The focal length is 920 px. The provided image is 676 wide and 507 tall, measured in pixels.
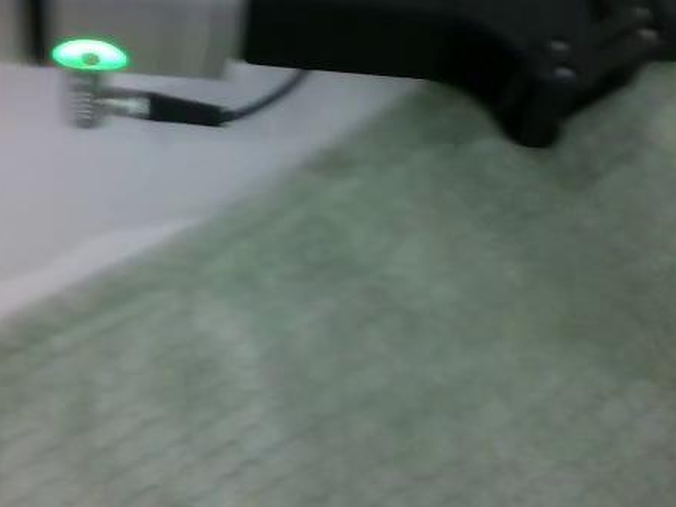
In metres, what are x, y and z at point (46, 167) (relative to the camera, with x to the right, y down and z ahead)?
(-0.101, -0.030, 0.322)

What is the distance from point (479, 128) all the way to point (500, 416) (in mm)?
93

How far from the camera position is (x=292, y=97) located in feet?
1.029

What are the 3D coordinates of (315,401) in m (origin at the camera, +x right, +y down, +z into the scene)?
(-0.006, 0.042, 0.261)

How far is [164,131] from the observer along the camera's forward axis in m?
0.319

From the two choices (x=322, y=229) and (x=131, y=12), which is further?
(x=322, y=229)

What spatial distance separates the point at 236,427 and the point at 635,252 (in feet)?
0.407

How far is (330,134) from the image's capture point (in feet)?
0.997

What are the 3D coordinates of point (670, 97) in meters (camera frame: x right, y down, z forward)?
(0.103, -0.048, 0.281)

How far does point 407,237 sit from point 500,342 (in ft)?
0.142

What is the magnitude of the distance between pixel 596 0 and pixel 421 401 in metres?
0.122

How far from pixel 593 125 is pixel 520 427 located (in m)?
0.098

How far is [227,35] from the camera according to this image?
0.720 ft

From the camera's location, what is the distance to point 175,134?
318 millimetres

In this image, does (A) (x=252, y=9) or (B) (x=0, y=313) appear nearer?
(A) (x=252, y=9)

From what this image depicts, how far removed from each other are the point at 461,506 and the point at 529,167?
0.103m

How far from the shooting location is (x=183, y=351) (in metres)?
0.276

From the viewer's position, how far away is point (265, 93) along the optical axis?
1.032 ft

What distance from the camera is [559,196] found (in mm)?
274

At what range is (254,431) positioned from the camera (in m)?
0.261
